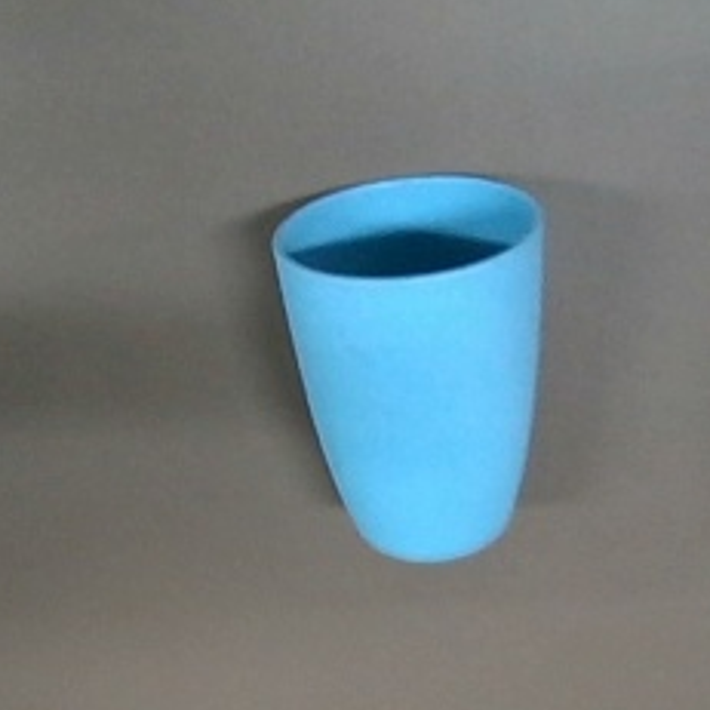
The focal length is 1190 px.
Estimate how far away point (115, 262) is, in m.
0.39
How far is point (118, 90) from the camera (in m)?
0.36
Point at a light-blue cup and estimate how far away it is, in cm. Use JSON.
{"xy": [462, 330], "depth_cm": 32.8}
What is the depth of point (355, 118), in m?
0.36
